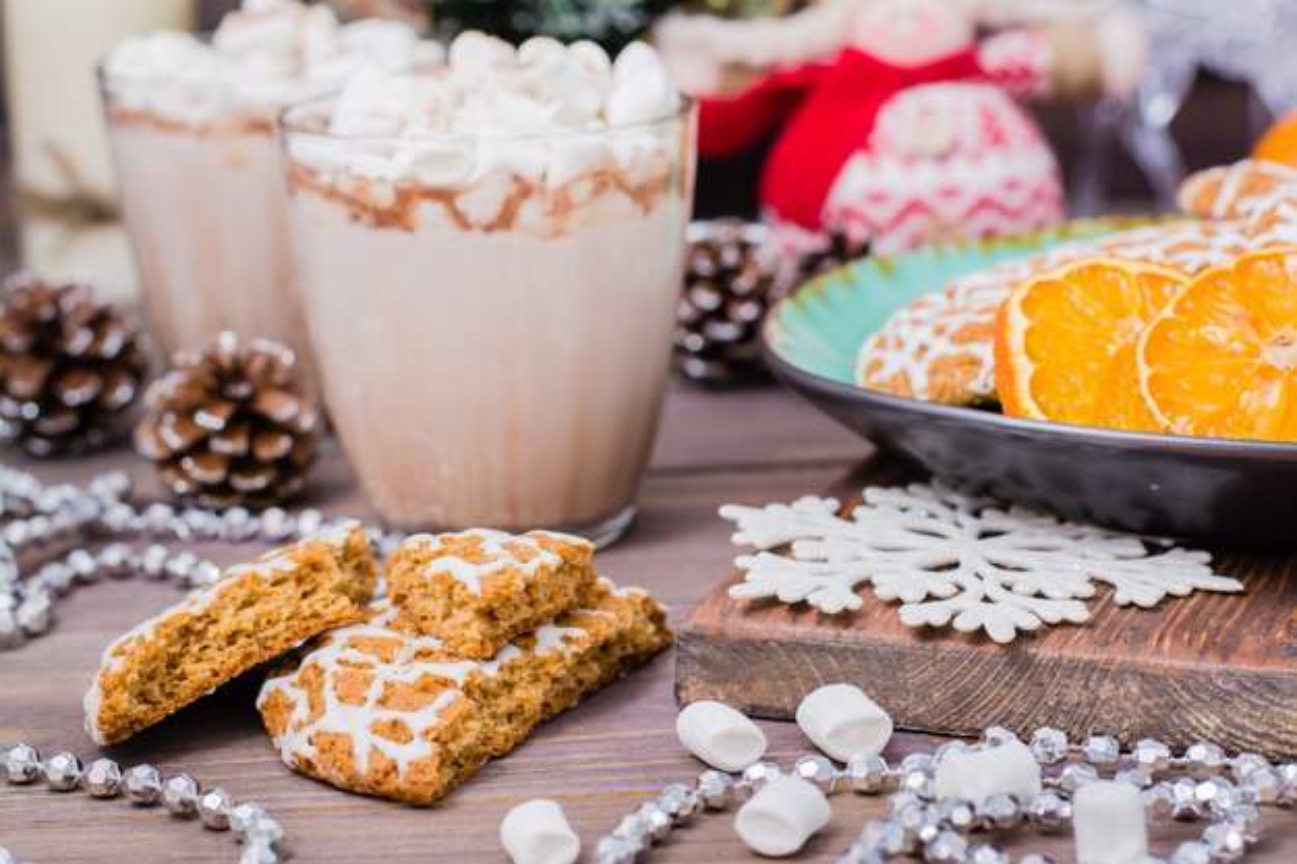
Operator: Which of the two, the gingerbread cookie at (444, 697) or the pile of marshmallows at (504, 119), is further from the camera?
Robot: The pile of marshmallows
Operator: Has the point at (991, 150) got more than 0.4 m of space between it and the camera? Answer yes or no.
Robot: Yes
